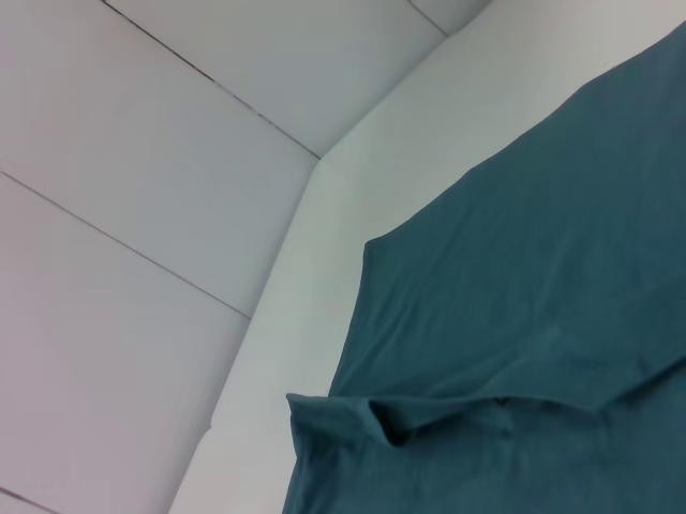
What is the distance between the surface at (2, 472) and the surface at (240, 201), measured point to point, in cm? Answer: 56.0
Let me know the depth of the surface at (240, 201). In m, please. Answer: 1.168
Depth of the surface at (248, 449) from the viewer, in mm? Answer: 771
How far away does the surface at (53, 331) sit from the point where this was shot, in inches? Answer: 36.7
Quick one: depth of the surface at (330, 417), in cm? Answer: 59.5
